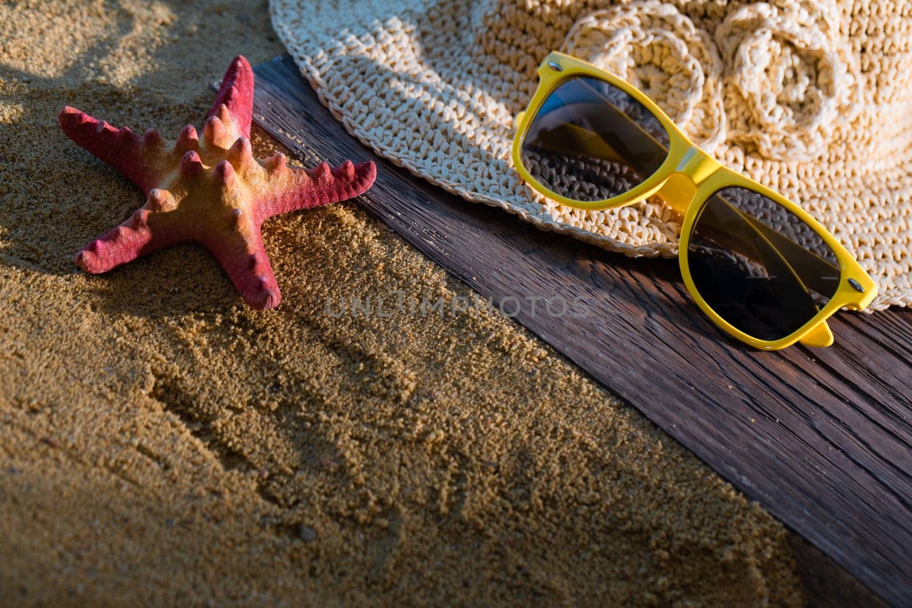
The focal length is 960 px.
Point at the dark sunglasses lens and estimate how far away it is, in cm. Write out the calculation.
Pixel: (760, 264)
Edges: (701, 211), (814, 314)
Size in the image = √((814 − 701)² + (314 − 211)²) = 153 px
Real size ≈ 5.5 cm
Depth = focal length × real size ÷ size in the image = 960 × 5.5 ÷ 153 = 34.5 cm
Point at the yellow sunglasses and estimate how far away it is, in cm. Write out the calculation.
Pixel: (712, 200)
Edges: (534, 96), (860, 309)
Size in the image = √((860 − 534)² + (309 − 96)²) = 389 px
Real size ≈ 14.2 cm
Depth = focal length × real size ÷ size in the image = 960 × 14.2 ÷ 389 = 35.0 cm
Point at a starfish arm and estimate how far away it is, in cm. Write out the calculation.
Pixel: (314, 185)
Edges: (263, 199), (376, 175)
Size in the image = √((376 − 263)² + (199 − 175)²) = 116 px
Real size ≈ 4.0 cm
Depth = focal length × real size ÷ size in the image = 960 × 4.0 ÷ 116 = 33.1 cm
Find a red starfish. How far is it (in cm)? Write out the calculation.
Pixel: (208, 190)
Edges: (63, 129), (364, 190)
Size in the image = √((364 − 63)² + (190 − 129)²) = 307 px
Real size ≈ 10.1 cm
Depth = focal length × real size ÷ size in the image = 960 × 10.1 ÷ 307 = 31.6 cm
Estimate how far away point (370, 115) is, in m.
0.377
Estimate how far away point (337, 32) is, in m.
0.401
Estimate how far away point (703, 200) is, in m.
0.349
